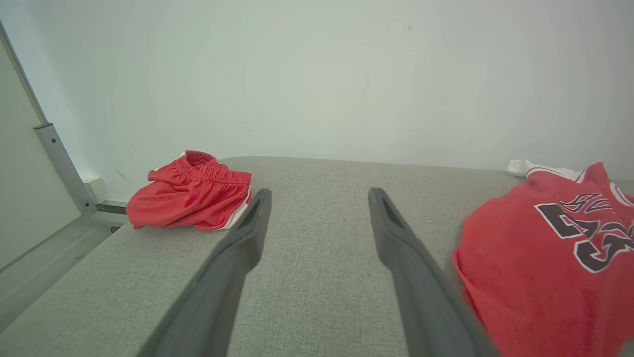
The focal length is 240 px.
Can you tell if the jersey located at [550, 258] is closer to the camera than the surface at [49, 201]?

yep

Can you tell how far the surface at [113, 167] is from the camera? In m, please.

roughly 0.806 m

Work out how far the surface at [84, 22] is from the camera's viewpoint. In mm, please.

roughly 600 mm

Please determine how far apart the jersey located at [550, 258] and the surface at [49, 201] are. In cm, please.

roughly 112.1 cm

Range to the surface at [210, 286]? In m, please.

roughly 0.065 m

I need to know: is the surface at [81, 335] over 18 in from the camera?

nope

